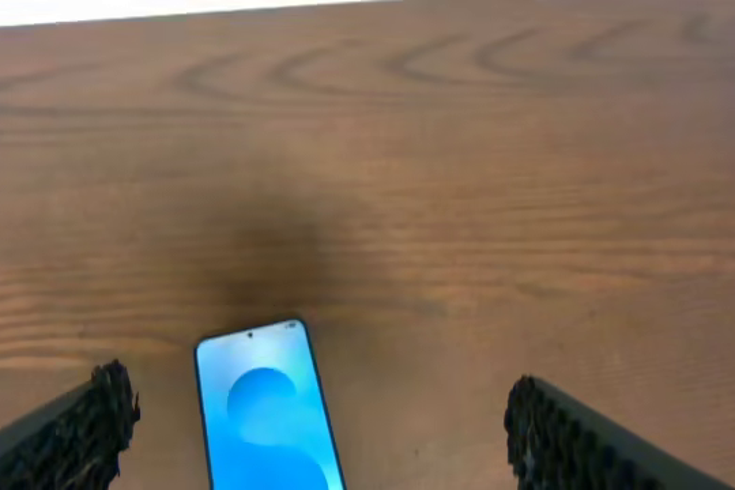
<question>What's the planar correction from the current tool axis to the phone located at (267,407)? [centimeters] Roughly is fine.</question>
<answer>left 3 cm and down 13 cm</answer>
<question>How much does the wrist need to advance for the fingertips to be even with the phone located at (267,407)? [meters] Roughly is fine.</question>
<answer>~0.13 m</answer>
